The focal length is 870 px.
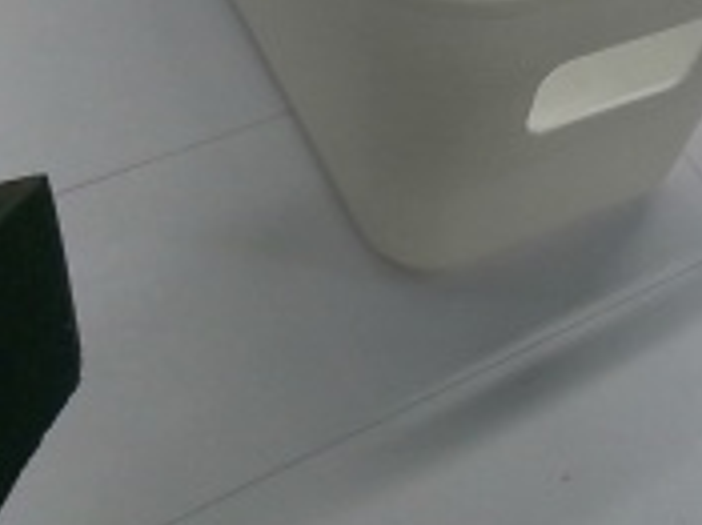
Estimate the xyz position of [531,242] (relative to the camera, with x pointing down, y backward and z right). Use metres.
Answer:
(-0.005, -0.220, 0.047)

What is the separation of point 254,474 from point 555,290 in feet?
0.278

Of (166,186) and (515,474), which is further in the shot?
(166,186)

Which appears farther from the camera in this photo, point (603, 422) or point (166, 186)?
point (166, 186)

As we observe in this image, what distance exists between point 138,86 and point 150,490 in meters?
0.118

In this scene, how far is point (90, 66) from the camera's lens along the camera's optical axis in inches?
10.05

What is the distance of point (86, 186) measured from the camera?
0.762 ft

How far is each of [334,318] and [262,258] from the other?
2.5 cm

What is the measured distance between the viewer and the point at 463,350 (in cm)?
20.5

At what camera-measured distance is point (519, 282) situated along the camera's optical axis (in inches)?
8.43

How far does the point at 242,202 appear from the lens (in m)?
0.229

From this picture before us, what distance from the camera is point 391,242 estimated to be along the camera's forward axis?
0.674 feet

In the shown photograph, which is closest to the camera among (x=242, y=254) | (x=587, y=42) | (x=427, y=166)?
(x=587, y=42)

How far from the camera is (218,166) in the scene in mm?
236

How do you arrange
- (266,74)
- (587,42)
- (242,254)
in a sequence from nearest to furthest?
(587,42)
(242,254)
(266,74)

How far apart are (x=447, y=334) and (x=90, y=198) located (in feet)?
0.322

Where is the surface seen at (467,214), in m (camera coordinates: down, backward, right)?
(-0.011, -0.191, 0.026)

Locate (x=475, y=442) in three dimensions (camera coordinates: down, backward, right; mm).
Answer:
(40, -192, 28)

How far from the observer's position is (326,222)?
22.5cm

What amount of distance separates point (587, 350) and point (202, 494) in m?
0.094

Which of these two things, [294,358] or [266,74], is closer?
[294,358]

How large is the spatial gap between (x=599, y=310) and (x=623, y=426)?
30 millimetres

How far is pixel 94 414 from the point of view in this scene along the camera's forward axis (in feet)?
0.649
